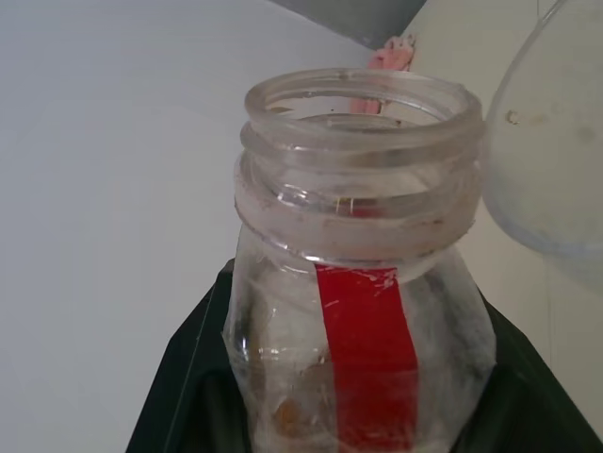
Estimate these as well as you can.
Query: Tell me how much more distant the surface at column 577, row 113 is than the surface at column 588, row 351. (in cm) Leave out the unit.
Result: 5.9
Query: Tell me how much more distant the surface at column 346, row 25 is than the surface at column 242, row 411. (in cm) Leave out the unit.
Result: 78.8
Query: Tell me how much more distant the surface at column 577, row 301 is than the surface at column 181, row 353. (in cm) Leave out the unit.
Result: 16.5
